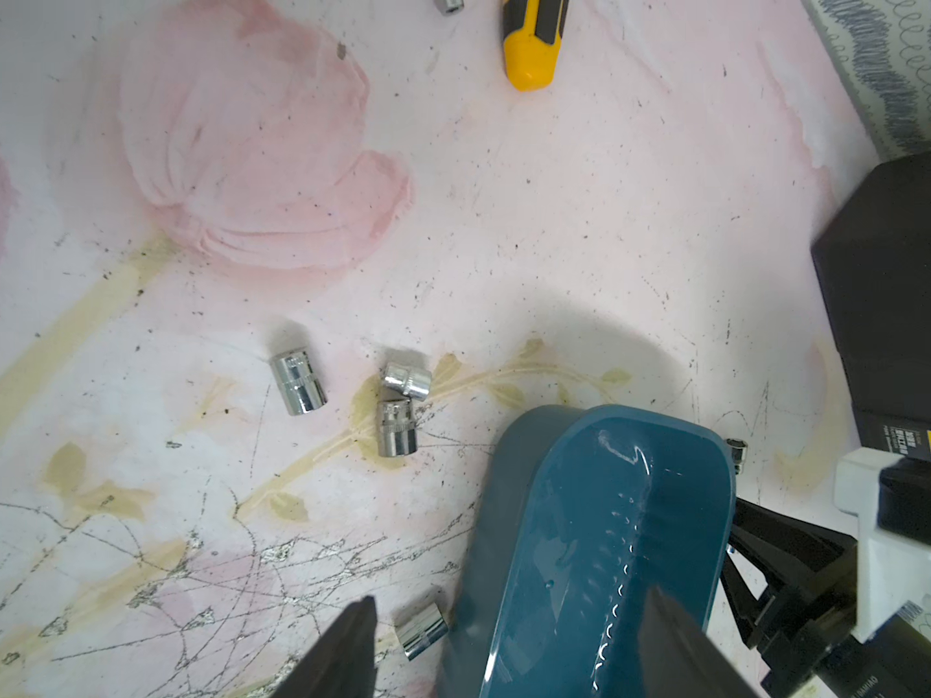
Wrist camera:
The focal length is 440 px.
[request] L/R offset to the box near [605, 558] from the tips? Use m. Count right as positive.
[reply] 0.069
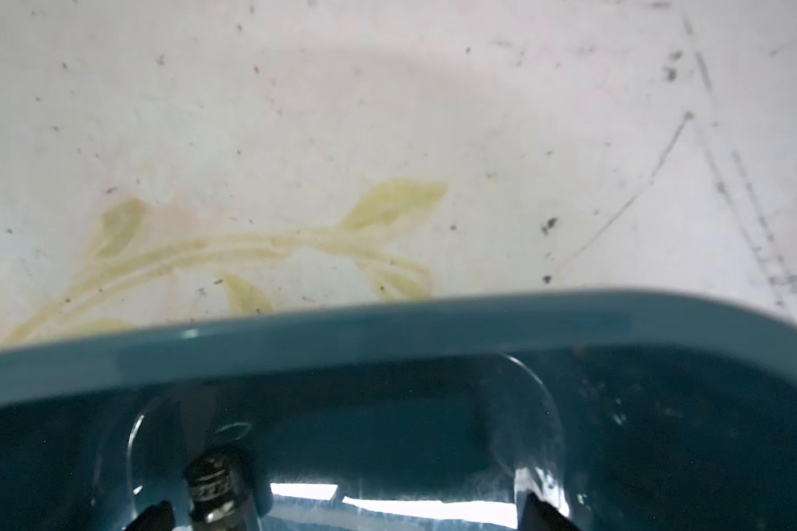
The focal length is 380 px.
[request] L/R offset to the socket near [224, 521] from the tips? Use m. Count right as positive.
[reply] -0.034
